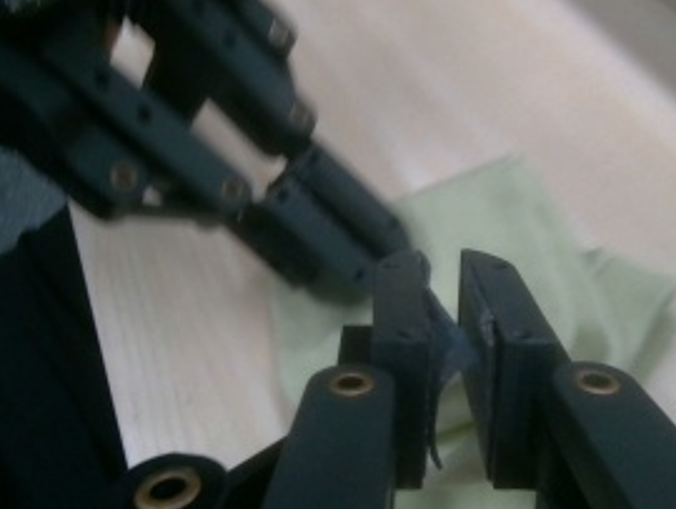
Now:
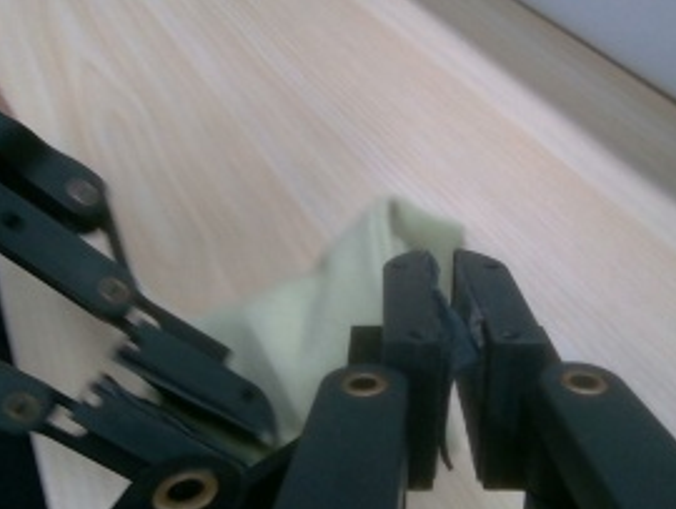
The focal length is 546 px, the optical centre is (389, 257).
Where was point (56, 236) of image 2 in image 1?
moved
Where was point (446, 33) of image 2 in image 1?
[586, 30]
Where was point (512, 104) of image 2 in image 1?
[664, 120]
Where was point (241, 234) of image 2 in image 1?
hidden
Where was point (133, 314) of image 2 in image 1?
moved
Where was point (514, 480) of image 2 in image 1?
on the gripper
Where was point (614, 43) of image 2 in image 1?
out of view
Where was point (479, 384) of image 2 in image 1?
on the gripper
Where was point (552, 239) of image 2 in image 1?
out of view
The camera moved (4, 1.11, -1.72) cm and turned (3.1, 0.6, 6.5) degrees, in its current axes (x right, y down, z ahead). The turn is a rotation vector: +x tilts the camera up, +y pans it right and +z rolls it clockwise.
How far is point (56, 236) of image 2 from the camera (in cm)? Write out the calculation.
Same point in image 1: it moved, so can't triangulate
Depth by eye ≈ 11.4 cm
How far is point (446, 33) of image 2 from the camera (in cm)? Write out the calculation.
Same point in image 1: (586, 30)
Lens distortion: small
Without the rotation = (586, 30) rotated by (-3.1, -0.6, -6.5) degrees = (551, 45)
Shift in x = 551 - 446 = 105 px
Pixels from centre = 551 - 389 = 162 px
Depth = (focal length * move right - pixels from centre * move ahead) / shift = (546 * 4 - 162 * (-1.72)) / 105 = (2184 - (-278.64)) / 105 = 2462.64 / 105 = 23.5 cm
